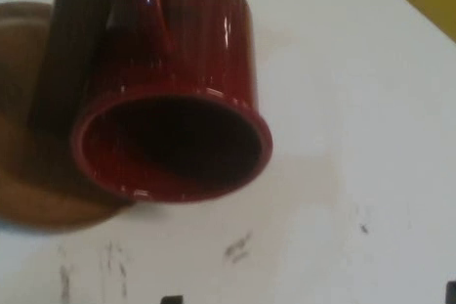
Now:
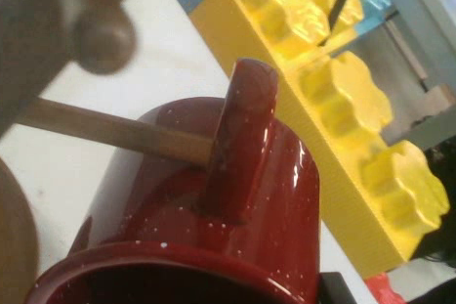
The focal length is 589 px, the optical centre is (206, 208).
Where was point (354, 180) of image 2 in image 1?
out of view
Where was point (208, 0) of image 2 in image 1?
out of view
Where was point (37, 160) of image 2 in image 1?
hidden
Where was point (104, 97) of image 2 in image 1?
out of view
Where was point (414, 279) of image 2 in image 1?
out of view
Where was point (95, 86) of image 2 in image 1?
out of view
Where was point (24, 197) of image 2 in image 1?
hidden
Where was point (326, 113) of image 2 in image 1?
out of view
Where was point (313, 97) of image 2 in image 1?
out of view
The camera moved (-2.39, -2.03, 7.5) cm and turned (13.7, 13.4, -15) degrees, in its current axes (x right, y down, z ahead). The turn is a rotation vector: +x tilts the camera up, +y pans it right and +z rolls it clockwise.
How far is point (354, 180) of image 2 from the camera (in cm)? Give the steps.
Match in image 1: out of view, so can't triangulate
Estimated depth ≈ 75.9 cm
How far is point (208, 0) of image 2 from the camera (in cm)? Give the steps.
Match in image 1: out of view, so can't triangulate
Estimated depth ≈ 75.4 cm
